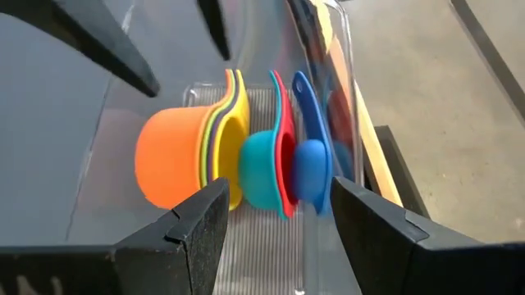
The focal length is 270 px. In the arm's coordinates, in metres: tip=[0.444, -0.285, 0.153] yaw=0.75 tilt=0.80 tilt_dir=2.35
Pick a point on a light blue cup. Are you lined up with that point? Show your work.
Light blue cup: at (262, 171)
Where the gripper would land if lowered vertically: (279, 227)
Gap right in the picture ≈ -0.013 m
Gap up in the picture ≈ 0.029 m
Picture right, in the arm's axes = (cos(yaw), sin(yaw)) = (cos(0.75), sin(0.75)) = (0.732, 0.682)
Picture up, in the arm's axes = (-sin(yaw), cos(yaw)) = (-0.682, 0.732)
Move = gap right * picture right + gap up * picture up = -0.013 * (0.732, 0.682) + 0.029 * (-0.682, 0.732) = (-0.029, 0.012) m
Target = tip + move = (0.444, -0.285) + (-0.029, 0.012) = (0.415, -0.273) m
Length of the move = sqrt((-0.029)^2 + 0.012^2) = 0.031 m
Lined up (within 0.02 m)? 0.031 >= 0.02, so no
